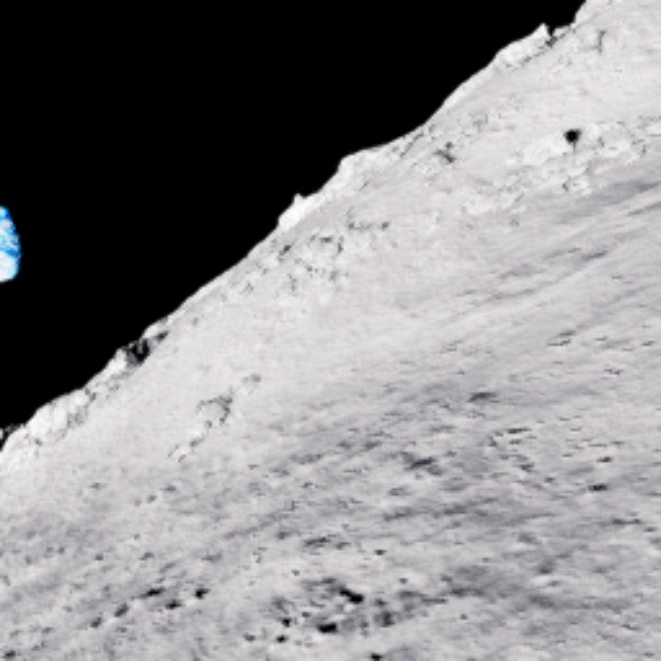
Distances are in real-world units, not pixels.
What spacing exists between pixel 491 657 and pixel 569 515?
3.15 meters

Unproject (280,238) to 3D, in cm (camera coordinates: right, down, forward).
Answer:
(-396, -751, 6459)

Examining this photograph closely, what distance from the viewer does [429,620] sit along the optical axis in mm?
15043

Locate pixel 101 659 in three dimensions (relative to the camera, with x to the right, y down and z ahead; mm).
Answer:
(-5647, 7801, 22341)

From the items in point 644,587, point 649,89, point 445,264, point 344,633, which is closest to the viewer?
point 644,587

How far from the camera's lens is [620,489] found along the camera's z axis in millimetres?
15169

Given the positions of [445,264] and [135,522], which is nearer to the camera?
[135,522]

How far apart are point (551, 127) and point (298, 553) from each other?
106ft

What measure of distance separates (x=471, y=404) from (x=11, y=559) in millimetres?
27038

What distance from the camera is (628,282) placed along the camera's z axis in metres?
23.7

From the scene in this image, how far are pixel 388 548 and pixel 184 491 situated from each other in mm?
18016

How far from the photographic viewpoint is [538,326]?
25.2m

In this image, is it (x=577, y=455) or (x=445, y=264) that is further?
(x=445, y=264)

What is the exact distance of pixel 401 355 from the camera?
32686 mm

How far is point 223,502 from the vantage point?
29.7m

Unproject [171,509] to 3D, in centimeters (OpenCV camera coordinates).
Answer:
(-604, 644, 3327)

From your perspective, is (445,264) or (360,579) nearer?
(360,579)

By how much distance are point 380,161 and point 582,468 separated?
147 feet

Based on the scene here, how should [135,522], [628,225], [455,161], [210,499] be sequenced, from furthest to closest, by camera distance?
[455,161], [135,522], [210,499], [628,225]

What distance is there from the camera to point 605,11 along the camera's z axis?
2292 inches

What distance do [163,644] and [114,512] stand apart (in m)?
18.1

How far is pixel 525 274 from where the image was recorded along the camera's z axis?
31.8 meters

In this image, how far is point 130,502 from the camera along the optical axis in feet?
124
